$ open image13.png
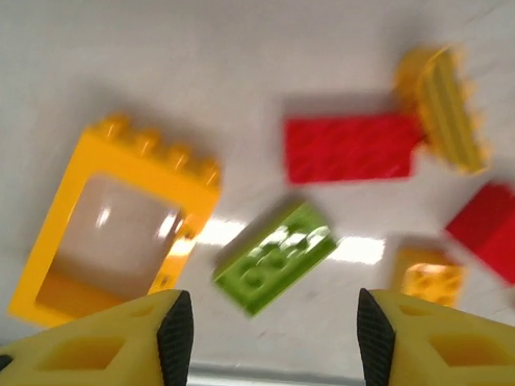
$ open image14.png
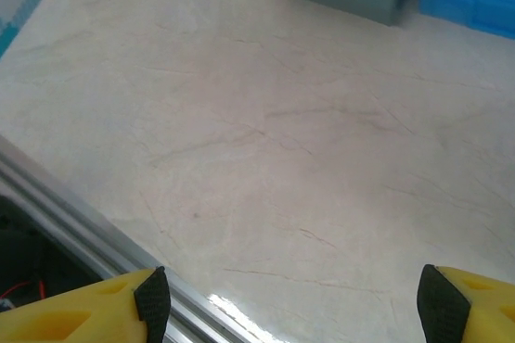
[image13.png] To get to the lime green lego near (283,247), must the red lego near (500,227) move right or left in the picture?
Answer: left
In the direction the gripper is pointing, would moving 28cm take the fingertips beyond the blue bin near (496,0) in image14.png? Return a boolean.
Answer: true
